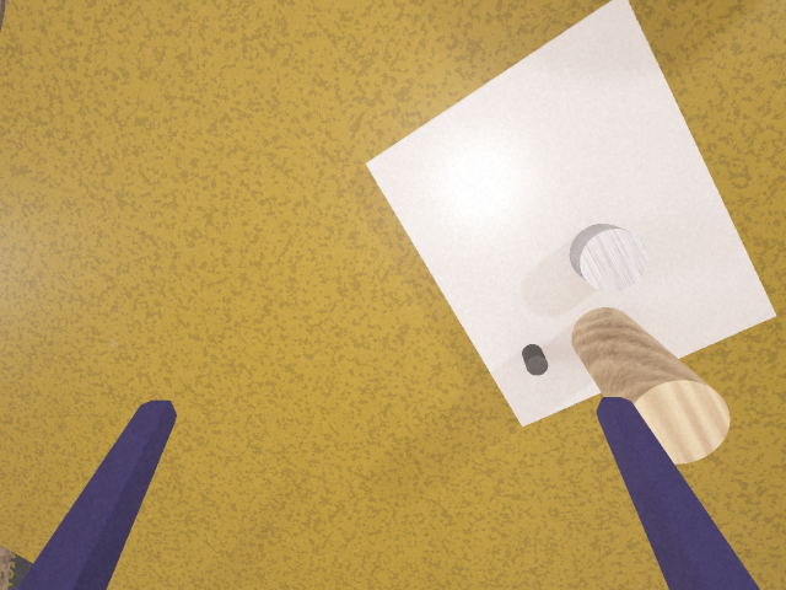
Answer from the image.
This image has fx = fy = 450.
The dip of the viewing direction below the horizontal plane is 73 degrees.
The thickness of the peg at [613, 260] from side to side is 2.3cm.
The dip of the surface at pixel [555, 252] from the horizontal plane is 0 degrees.
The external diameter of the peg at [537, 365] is 0.8cm.
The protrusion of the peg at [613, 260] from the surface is 1.7cm.
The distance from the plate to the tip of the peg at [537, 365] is 1.3cm.
